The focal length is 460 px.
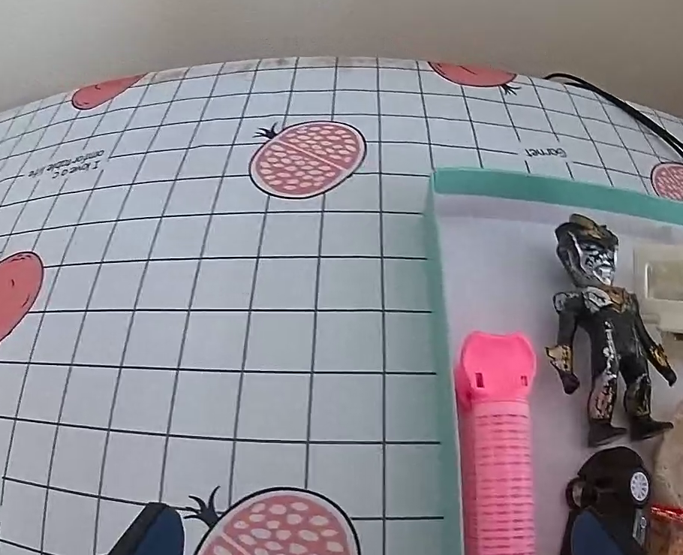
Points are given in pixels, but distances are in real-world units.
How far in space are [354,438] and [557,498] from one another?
8.3 cm

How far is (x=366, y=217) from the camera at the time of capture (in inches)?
9.07

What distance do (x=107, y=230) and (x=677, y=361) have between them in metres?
0.302

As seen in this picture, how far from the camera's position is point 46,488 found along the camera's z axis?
0.508ft

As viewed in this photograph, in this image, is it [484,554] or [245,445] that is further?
[245,445]

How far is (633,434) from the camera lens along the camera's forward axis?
0.497ft

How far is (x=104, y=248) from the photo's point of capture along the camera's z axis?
227 mm

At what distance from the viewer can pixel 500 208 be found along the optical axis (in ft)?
0.717

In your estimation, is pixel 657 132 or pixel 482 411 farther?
pixel 657 132

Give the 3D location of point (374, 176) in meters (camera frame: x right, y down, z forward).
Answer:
(0.017, -0.056, 0.248)

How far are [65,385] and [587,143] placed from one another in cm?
33.6

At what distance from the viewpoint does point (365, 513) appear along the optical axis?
150 mm

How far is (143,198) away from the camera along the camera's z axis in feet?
0.809

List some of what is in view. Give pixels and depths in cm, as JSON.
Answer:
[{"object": "teal-rimmed tray", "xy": [441, 281], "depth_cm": 17.5}, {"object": "black toy car", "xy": [606, 485], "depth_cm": 13.0}, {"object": "pink hair roller", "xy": [497, 499], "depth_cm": 12.8}]

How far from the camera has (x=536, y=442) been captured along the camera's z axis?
15.9 centimetres

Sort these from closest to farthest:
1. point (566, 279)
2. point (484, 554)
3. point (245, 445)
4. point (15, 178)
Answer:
point (484, 554) < point (245, 445) < point (566, 279) < point (15, 178)

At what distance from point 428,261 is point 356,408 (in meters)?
0.074

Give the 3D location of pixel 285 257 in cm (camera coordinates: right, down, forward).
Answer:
(-2.6, -1.0, 21.7)
